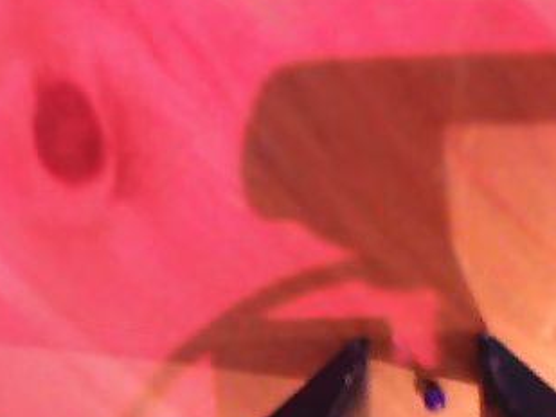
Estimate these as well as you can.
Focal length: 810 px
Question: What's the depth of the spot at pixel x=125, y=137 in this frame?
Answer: 130 mm

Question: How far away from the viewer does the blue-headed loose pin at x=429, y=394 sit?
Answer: 132 mm

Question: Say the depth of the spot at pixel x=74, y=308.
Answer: 139 mm

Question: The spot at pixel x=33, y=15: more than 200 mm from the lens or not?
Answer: No

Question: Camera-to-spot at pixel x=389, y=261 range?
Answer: 129 mm

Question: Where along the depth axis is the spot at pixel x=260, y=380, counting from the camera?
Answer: 138 mm

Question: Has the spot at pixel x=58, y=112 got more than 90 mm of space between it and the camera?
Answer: Yes

